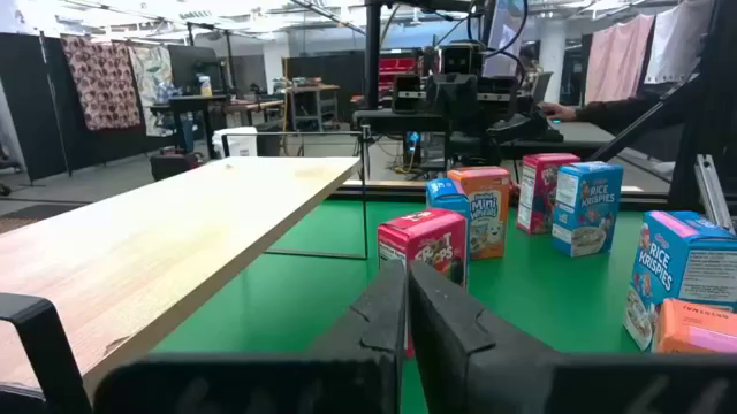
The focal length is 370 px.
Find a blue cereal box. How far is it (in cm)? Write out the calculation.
Position in the image: (590, 179)
Opposite edges: (581, 255), (591, 162)
Size in pixels = sqrt((591 - 581)**2 + (255 - 162)**2) = 94 px
Actual size ~ 12.9 cm
Distance = focal length * actual size / size in pixels = 370 * 12.9 / 94 = 50.8 cm
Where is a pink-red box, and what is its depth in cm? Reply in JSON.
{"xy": [423, 236], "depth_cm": 31.1}
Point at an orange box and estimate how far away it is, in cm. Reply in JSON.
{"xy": [697, 328], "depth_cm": 18.0}
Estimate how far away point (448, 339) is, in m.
0.066
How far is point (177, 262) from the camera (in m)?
0.216
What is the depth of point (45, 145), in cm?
448.9
